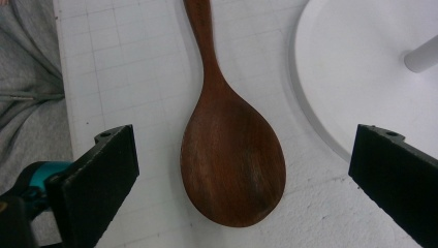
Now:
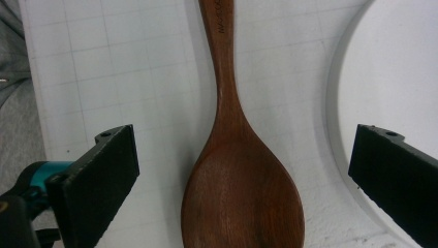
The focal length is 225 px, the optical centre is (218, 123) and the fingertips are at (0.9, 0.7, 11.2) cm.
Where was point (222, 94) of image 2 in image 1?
[207, 67]
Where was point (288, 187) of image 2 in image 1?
[267, 131]
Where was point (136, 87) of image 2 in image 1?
[141, 71]
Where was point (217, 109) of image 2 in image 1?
[204, 80]
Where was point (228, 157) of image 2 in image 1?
[216, 112]
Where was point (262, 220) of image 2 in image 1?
[250, 164]
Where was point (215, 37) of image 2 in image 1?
[198, 29]
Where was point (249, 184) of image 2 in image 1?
[235, 133]
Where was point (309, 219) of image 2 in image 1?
[291, 164]
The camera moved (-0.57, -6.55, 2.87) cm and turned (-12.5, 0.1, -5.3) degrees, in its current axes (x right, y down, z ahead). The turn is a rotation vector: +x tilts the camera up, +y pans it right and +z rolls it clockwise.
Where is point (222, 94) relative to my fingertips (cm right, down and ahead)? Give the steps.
Match in image 1: (207, 67)
Lens distortion: small
With the camera's turn undone = (207, 67) rotated by (12.5, -0.1, 5.3) degrees = (214, 10)
Shift in y = 10 - 94 = -84 px
Pixels from centre = 10 - 123 = -113 px
Depth = (focal length * move down - pixels from centre * move ahead) / shift = (225 * (-6.55) - (-113) * 2.87) / (-84) = (-1473.75 - (-324.31)) / (-84) = -1149.44 / (-84) = 13.7 cm
Right of the camera = (x - centre x) * depth / focal length = (222 - 218) * 13.7 / 225 = 0.2 cm
Down from the camera = (y - centre y) * depth / focal length = (94 - 123) * 13.7 / 225 = -1.8 cm
Offset = (right, down, depth) - fingertips = (0.2, -1.8, 13.7) - (0.9, 0.7, 11.2) = (-0.7, -2.5, 2.5) cm
Would closing now pinch that exact spot? no
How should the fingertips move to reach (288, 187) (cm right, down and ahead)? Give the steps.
Match in image 1: (267, 131)
Lens distortion: small
With the camera's turn undone = (267, 131) rotated by (12.5, -0.1, 5.3) degrees = (269, 86)
Shift in y = 86 - 187 = -101 px
Pixels from centre = 86 - 123 = -37 px
Depth = (focal length * move down - pixels from centre * move ahead) / shift = (225 * (-6.55) - (-37) * 2.87) / (-101) = (-1473.75 - (-106.19)) / (-101) = -1367.56 / (-101) = 13.5 cm
Right of the camera = (x - centre x) * depth / focal length = (288 - 218) * 13.5 / 225 = 4.2 cm
Down from the camera = (y - centre y) * depth / focal length = (187 - 123) * 13.5 / 225 = 3.8 cm
Offset = (right, down, depth) - fingertips = (4.2, 3.8, 13.5) - (0.9, 0.7, 11.2) = (3.3, 3.1, 2.3) cm
Would closing now pinch that exact spot? no
